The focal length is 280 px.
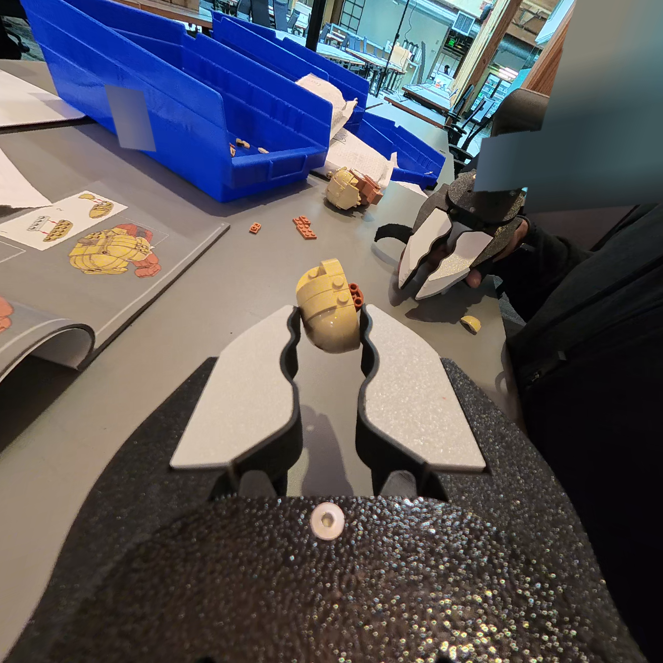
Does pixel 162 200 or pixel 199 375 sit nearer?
pixel 199 375

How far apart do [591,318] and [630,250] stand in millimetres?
70

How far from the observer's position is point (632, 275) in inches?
8.56

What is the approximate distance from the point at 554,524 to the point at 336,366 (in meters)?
0.17

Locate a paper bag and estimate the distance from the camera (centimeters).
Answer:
[358, 154], 48.7 centimeters

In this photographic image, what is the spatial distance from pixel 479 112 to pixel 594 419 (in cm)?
543.4

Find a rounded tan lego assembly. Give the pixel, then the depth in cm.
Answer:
[328,305], 12.1 cm

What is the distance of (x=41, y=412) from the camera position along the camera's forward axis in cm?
14.0

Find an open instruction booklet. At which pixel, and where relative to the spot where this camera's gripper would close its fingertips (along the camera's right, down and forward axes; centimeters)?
(107,251), offset (-17.4, -5.2, 7.5)

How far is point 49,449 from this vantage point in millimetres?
132

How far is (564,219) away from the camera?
2.440ft

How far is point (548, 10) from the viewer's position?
419.8 centimetres

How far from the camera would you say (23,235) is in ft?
0.66

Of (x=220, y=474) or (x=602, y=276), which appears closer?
(x=220, y=474)

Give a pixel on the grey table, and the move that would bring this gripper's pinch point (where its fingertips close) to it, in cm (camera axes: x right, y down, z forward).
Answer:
[233,287], offset (-8.4, -2.8, 9.8)

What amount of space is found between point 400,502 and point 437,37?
23.524 feet

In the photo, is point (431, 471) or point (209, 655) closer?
point (209, 655)

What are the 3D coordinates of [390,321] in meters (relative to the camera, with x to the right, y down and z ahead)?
(0.024, -0.004, 0.112)

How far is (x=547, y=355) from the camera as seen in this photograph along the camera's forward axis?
25.7 cm

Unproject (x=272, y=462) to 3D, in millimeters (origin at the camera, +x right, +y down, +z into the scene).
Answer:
(-15, 33, 70)

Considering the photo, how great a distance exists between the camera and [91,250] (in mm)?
213
